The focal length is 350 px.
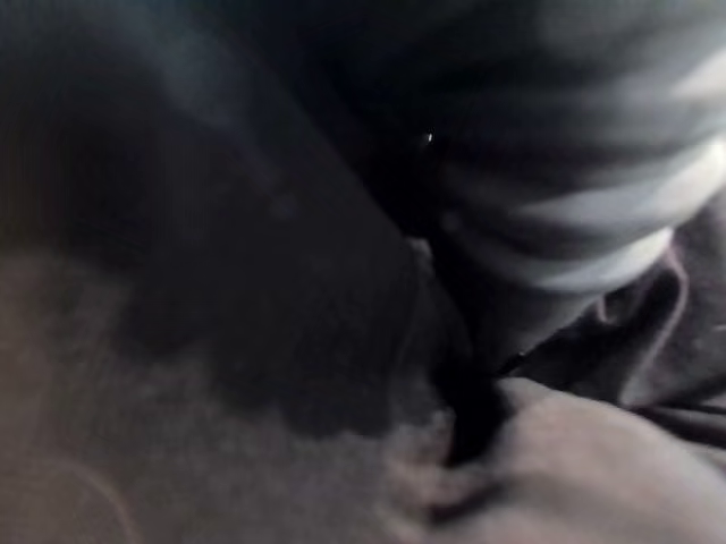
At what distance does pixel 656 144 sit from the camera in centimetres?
5.3

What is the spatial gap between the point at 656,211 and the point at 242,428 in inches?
3.29

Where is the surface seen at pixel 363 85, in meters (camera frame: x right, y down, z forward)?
(-0.001, -0.039, 0.067)

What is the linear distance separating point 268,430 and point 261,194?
42 mm

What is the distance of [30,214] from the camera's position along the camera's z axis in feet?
0.15

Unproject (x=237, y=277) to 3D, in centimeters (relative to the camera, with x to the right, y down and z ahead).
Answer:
(-2.3, -0.3, 6.2)

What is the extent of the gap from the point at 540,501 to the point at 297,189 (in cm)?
7.6

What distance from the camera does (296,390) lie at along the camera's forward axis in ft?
0.22

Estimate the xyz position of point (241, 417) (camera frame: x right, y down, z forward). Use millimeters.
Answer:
(-22, 22, 61)

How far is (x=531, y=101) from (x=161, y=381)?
6.9 centimetres

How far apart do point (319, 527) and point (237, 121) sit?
0.07 metres

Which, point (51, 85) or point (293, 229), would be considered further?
point (293, 229)

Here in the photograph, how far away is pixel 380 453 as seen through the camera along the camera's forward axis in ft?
0.24

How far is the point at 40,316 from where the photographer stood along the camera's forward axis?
0.05m

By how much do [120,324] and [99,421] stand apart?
14 mm

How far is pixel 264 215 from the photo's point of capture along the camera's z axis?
6.4cm

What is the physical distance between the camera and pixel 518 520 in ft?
0.22

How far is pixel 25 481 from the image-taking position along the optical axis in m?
0.04

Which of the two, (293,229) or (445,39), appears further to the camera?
(293,229)

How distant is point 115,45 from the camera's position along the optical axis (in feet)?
0.16
